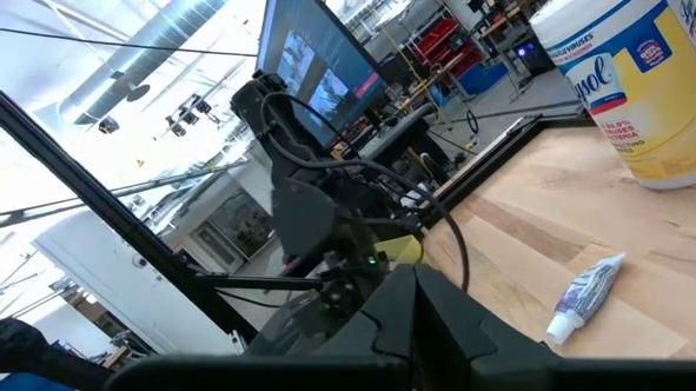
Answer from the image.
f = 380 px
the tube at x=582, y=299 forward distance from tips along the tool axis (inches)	7
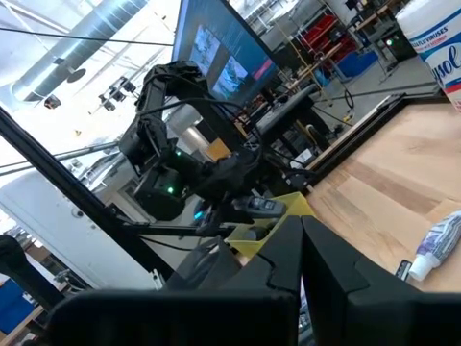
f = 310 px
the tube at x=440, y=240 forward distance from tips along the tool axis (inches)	7
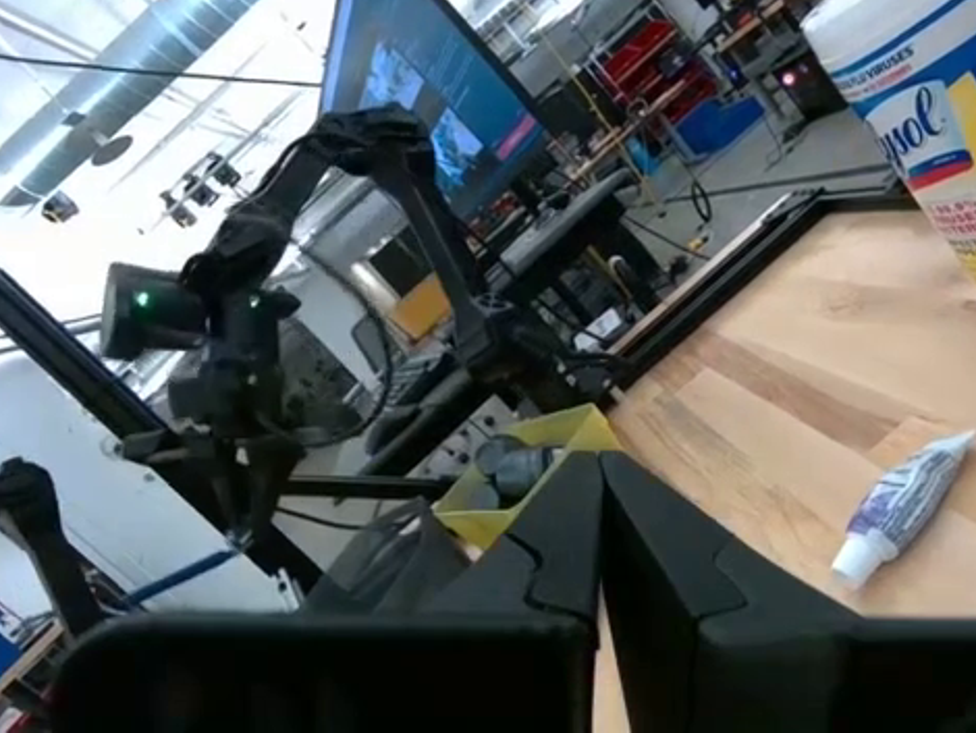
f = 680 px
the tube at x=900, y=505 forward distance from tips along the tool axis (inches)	7
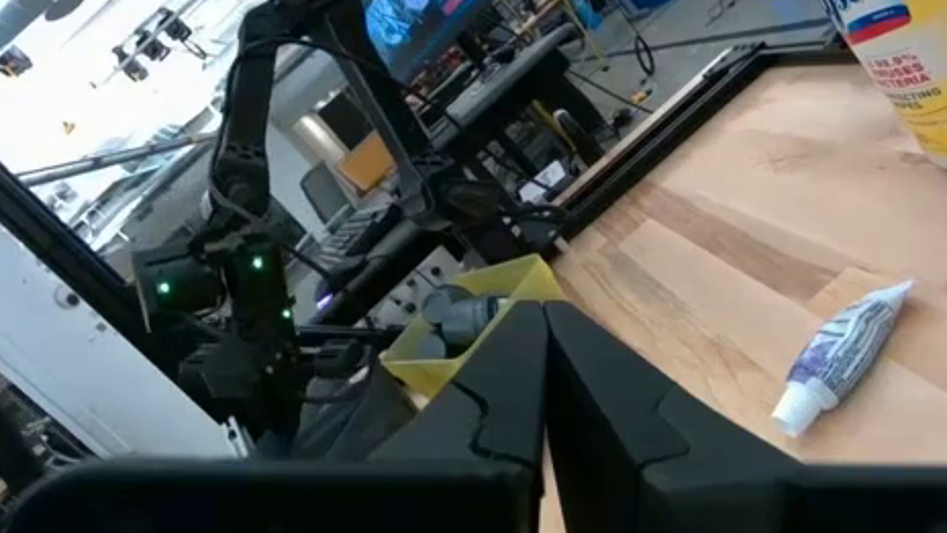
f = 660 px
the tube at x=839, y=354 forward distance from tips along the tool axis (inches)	7
